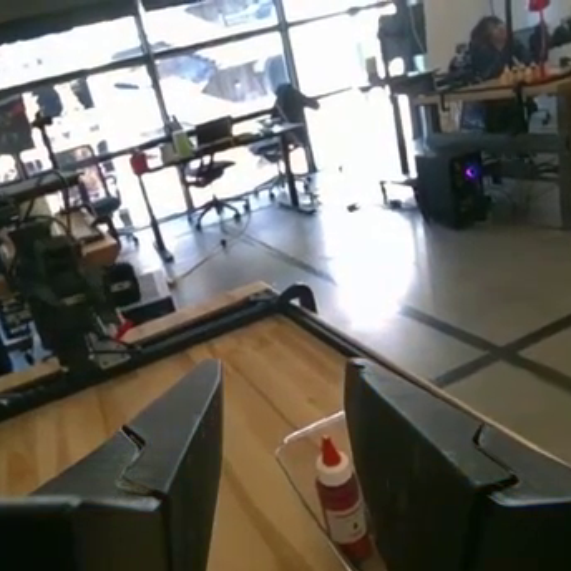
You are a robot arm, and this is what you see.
Is the separation between the small red-labelled dropper bottle and the tool tip below 900 mm?
Yes.
